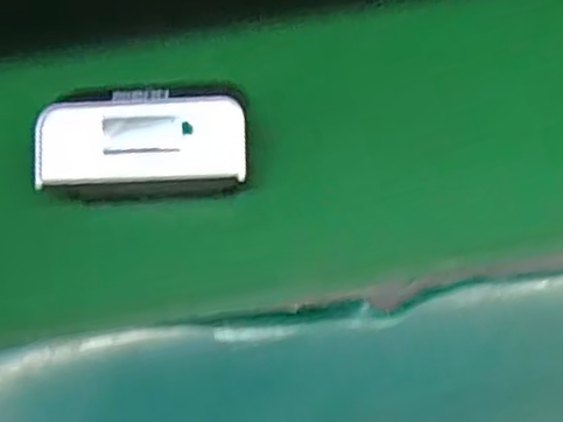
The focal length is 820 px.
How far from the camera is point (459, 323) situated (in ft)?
0.853

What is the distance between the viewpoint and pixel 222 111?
0.290 meters

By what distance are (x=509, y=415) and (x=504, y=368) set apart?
0.046ft

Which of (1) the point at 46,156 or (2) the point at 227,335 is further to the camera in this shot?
(1) the point at 46,156

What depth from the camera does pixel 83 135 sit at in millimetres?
296

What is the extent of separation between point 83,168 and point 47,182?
0.013m

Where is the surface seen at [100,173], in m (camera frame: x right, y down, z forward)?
(-0.065, -0.014, 0.296)

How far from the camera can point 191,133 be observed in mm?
294

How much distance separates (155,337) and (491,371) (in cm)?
10.8

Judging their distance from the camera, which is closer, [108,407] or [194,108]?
[108,407]

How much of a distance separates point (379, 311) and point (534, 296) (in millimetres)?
50

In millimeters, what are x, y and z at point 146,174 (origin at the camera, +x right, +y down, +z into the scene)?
(-49, -13, 297)

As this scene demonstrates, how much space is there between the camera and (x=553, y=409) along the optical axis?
0.253 m

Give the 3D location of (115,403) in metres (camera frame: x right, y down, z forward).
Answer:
(-0.051, 0.059, 0.258)

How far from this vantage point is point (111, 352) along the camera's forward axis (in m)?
0.266

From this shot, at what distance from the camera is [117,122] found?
297 millimetres

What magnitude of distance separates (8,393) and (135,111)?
0.338 feet

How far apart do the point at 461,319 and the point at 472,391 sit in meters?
0.022

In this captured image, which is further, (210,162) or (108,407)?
(210,162)

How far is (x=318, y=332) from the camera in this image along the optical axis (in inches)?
10.30

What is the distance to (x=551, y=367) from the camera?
25.6 centimetres
